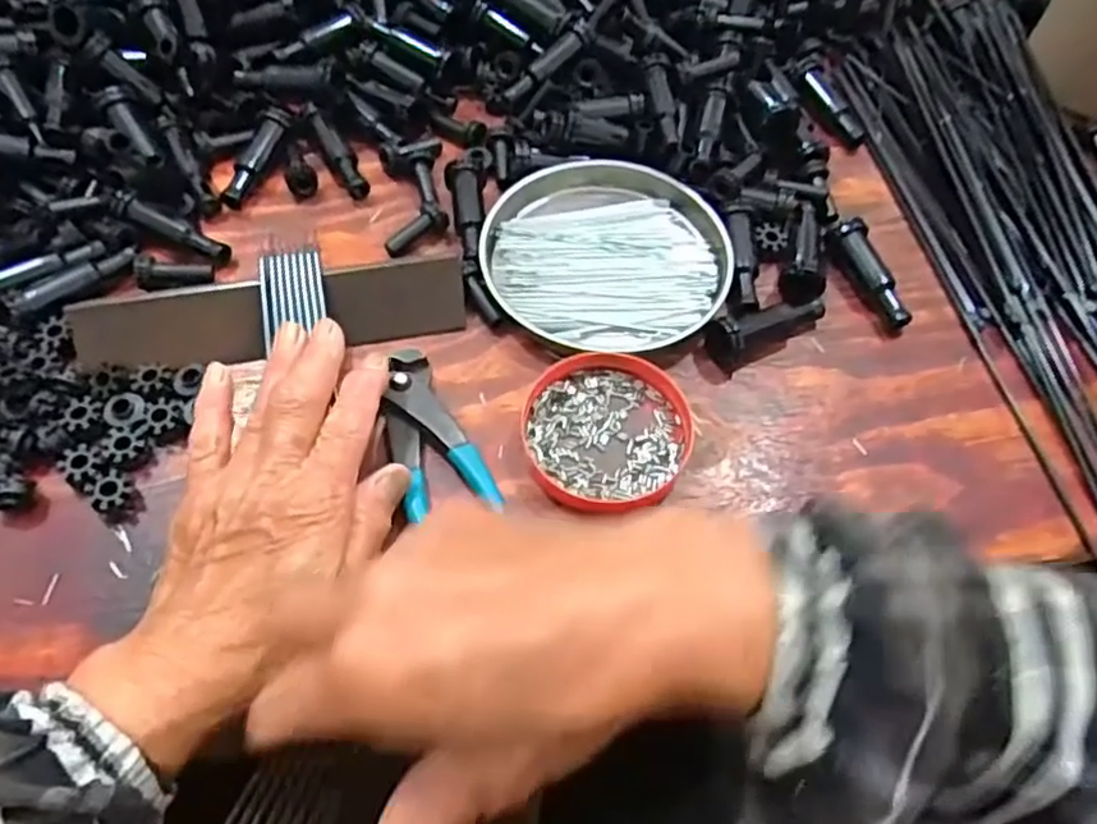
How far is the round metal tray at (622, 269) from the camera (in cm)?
42.2
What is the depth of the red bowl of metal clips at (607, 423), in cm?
37.1
